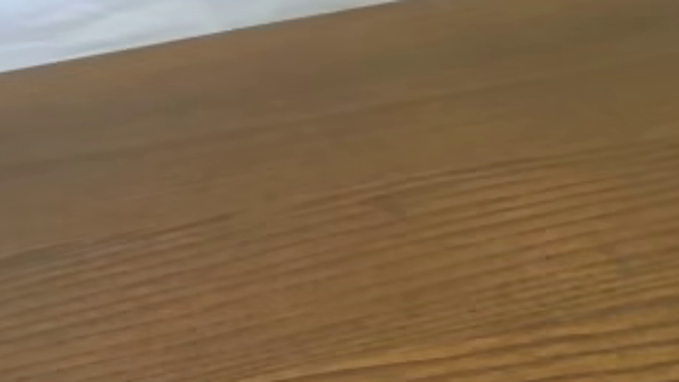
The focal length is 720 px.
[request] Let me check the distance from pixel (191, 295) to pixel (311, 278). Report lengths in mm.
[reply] 60 mm
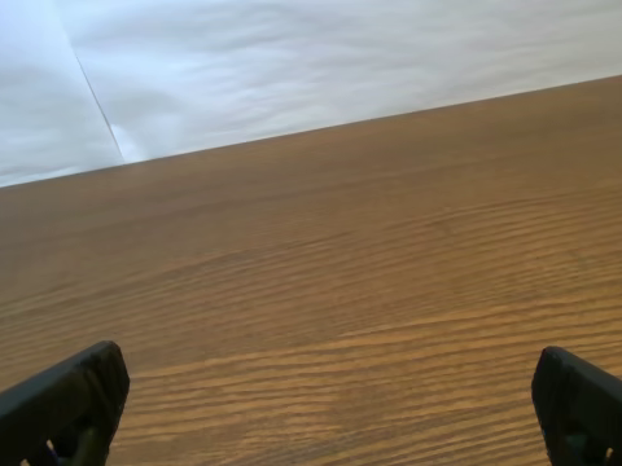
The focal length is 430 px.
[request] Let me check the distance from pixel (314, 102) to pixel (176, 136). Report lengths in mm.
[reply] 200 mm
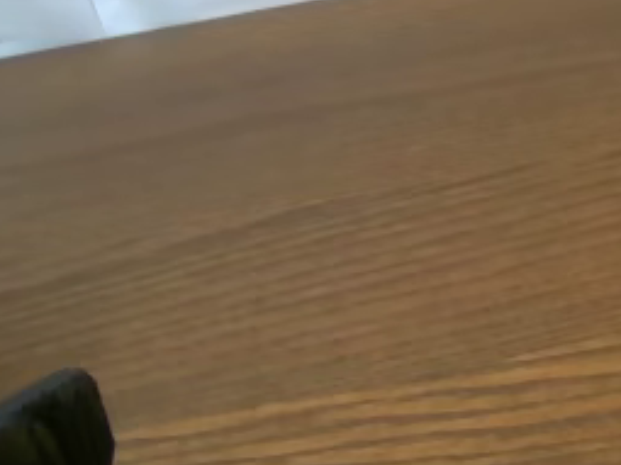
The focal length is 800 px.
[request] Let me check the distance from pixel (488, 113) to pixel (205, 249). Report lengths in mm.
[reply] 167 mm
